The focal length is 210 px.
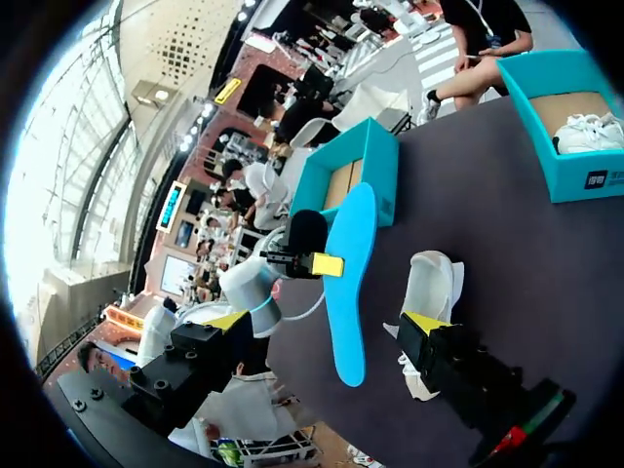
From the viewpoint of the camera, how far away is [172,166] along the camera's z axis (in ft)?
16.64

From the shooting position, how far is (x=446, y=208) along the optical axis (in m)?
0.41

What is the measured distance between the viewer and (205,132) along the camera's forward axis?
17.106 feet

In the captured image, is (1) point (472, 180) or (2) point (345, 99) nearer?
(1) point (472, 180)

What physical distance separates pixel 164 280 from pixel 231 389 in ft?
21.59

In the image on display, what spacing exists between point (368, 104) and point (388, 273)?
1.50m

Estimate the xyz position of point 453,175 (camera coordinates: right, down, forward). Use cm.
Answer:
(30.6, -15.3, 40.7)

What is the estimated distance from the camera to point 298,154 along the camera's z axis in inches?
153.61

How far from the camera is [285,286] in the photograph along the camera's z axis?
92.6cm

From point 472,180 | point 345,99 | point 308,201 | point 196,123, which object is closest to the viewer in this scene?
point 472,180

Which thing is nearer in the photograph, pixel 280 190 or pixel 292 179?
pixel 280 190

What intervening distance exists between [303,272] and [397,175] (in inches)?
16.65

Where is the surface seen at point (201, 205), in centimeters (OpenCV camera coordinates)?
(-411.4, -114.0, 581.7)

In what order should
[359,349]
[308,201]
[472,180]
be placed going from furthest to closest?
1. [308,201]
2. [472,180]
3. [359,349]

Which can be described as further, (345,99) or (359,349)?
(345,99)

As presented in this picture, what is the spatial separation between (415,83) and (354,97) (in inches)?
44.45

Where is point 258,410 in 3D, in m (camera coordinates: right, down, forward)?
(-0.310, 0.788, 0.662)

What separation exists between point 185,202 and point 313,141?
586.5cm

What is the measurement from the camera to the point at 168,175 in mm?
5077

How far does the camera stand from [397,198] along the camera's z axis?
1.780 feet

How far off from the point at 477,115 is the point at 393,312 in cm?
56.7

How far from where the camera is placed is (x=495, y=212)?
305mm

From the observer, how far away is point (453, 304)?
0.33 m
